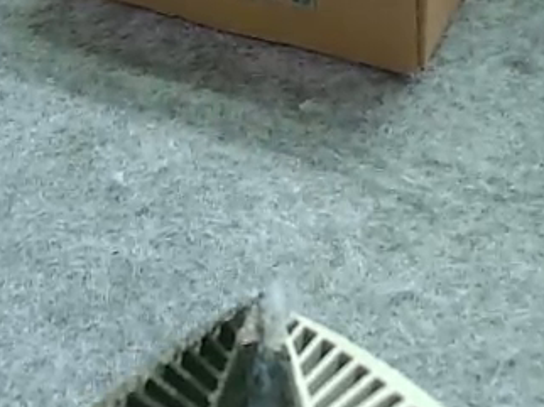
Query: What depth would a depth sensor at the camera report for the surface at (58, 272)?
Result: Somewhere near 22.2cm.
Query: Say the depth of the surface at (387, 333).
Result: About 19.5cm.
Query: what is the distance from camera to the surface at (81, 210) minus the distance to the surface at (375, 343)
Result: The surface at (81, 210) is farther by 4.0cm.
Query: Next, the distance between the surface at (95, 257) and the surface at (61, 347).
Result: Around 2.8cm, point to point.
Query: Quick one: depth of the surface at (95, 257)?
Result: The depth is 22.3cm.
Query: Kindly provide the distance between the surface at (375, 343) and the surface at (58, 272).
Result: 9.4cm
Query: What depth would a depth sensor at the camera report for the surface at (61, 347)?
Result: Around 20.8cm.
